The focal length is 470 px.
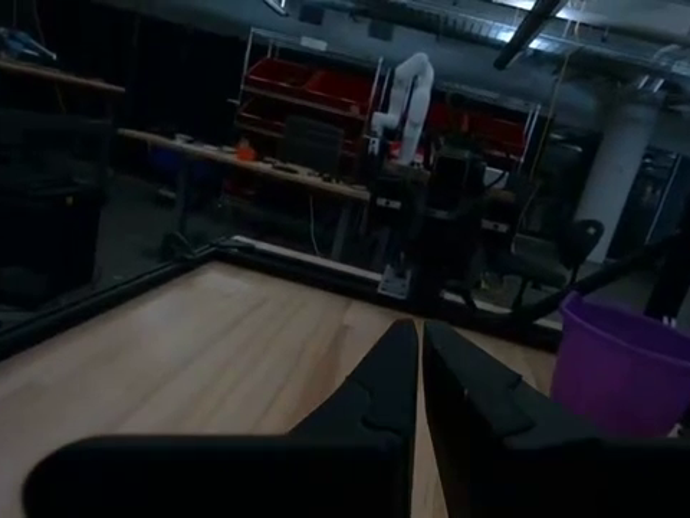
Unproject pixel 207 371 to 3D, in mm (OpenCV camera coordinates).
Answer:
(-134, 111, 469)

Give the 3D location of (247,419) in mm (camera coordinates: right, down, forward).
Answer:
(-84, 140, 411)

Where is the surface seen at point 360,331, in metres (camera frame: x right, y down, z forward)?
(0.022, 0.101, 0.648)

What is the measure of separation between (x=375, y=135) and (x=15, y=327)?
8.661ft

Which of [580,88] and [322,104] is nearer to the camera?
[322,104]

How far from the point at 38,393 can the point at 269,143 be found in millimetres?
3726

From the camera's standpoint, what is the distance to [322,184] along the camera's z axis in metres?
3.05

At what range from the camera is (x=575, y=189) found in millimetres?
4790

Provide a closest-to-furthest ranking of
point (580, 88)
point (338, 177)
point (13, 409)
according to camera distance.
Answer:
1. point (13, 409)
2. point (338, 177)
3. point (580, 88)

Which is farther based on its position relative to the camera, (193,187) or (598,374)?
(193,187)

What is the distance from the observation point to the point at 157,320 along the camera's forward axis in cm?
55.1

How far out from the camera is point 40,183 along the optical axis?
7.477ft

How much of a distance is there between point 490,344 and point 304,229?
302.0cm

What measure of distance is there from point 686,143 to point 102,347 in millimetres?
5623

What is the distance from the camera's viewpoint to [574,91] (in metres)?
4.68

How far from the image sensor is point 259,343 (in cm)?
55.3

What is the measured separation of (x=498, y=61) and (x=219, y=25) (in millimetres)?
2862

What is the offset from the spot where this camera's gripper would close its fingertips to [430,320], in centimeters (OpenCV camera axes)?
(12.2, 8.0, 64.8)

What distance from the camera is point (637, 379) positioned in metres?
0.41

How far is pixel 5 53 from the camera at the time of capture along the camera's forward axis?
3.85 meters

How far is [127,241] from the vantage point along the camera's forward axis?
342.1cm

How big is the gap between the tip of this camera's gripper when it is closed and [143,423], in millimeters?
343

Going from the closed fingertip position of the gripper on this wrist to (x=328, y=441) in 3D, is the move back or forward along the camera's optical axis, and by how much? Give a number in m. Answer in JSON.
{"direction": "back", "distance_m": 0.072}

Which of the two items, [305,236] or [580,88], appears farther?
[580,88]

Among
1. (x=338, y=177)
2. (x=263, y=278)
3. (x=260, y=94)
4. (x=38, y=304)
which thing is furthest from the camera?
(x=260, y=94)

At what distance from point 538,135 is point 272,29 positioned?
2944 mm

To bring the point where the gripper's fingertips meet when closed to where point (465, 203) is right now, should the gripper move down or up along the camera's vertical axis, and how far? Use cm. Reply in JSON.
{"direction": "up", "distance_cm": 8.9}
